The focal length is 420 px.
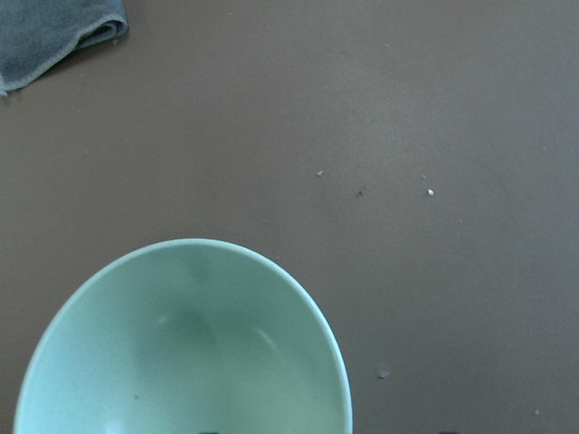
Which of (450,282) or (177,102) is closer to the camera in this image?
(450,282)

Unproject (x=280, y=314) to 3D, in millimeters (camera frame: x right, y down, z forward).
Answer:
(-5, 48, 204)

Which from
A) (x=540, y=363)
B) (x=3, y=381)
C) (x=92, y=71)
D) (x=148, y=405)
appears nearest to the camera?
(x=540, y=363)

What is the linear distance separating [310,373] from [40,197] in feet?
0.67

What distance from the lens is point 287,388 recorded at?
0.660 feet

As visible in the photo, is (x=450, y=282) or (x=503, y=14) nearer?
(x=450, y=282)

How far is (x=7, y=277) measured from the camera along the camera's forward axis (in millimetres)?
253

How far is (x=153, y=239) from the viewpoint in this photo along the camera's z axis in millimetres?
244

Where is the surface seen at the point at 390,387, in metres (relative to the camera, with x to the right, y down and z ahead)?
(0.046, 0.080, 0.195)

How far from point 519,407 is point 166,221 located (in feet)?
0.66

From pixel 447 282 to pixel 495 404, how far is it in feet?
0.19

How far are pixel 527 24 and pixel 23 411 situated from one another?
32.6 cm

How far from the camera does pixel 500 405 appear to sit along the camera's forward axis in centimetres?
18.4

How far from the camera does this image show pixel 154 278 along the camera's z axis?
19.3 cm

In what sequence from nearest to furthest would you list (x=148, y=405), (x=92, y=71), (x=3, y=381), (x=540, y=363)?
(x=540, y=363)
(x=148, y=405)
(x=3, y=381)
(x=92, y=71)

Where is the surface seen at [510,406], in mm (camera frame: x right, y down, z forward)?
(97, 84, 183)

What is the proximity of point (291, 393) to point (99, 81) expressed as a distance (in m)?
0.24

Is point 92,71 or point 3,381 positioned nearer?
point 3,381

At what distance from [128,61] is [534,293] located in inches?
11.33

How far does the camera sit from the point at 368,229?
0.728ft

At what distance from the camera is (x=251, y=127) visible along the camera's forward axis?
25.6 cm

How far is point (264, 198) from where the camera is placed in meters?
0.24

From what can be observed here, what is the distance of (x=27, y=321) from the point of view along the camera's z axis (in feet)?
0.79
